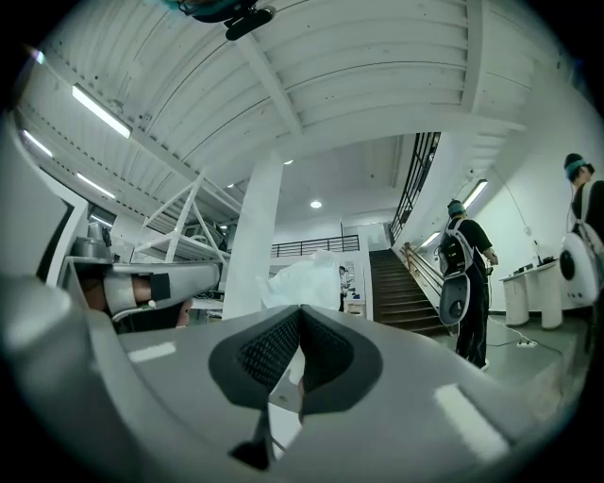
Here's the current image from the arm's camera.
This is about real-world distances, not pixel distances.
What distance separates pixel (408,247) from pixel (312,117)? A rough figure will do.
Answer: 4.2 m
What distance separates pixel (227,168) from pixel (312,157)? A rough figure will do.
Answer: 3.4 m
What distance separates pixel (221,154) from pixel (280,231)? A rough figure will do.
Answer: 6.1 m
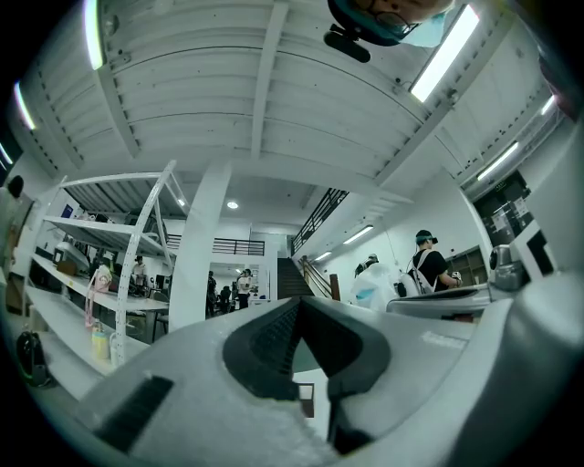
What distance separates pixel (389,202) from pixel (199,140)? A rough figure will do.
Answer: 3.8 m
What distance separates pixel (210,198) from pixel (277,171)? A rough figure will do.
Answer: 0.9 m
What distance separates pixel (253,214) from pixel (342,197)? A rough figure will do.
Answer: 4.4 m
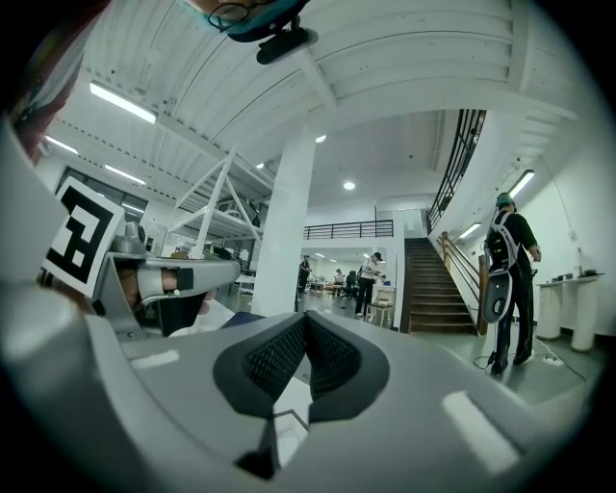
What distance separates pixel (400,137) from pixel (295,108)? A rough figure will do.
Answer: 4.1 m
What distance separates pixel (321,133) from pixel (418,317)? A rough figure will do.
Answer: 3.1 m
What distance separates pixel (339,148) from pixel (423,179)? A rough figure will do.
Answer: 3.5 m
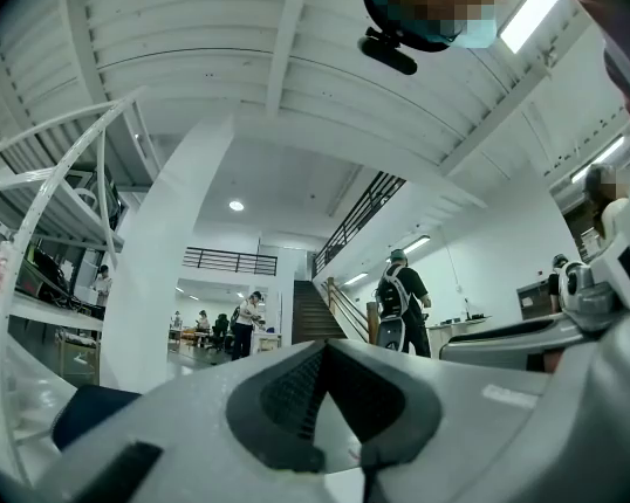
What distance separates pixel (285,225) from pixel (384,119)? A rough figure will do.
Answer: 5.4 m
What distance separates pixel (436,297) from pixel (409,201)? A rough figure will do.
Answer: 1.9 m
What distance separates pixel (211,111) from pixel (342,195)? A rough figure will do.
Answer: 5.1 m
